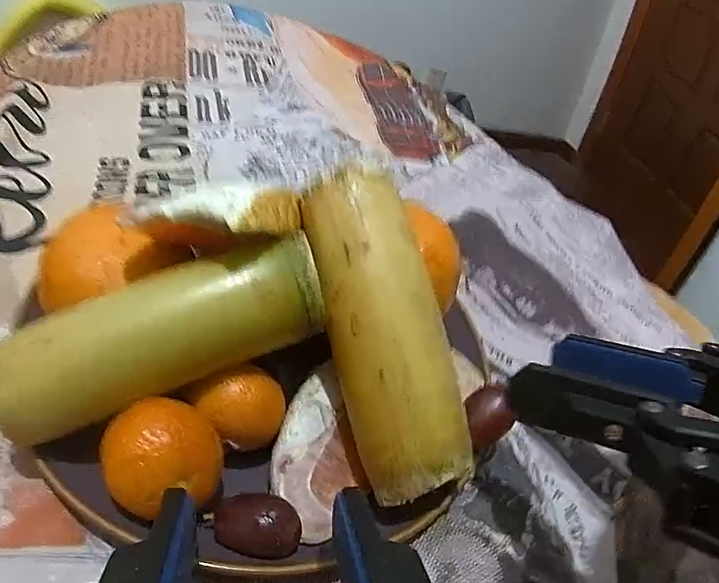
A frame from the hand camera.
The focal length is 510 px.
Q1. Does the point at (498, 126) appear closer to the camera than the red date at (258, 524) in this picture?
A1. no

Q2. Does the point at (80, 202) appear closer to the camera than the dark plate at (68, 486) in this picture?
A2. no

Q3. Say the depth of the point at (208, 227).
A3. It's roughly 13.8 cm from the lens.

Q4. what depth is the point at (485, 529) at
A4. It's roughly 16.4 cm from the lens.

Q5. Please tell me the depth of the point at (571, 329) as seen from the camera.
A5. Close to 27.1 cm.

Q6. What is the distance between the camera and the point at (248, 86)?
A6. 47.0 cm.

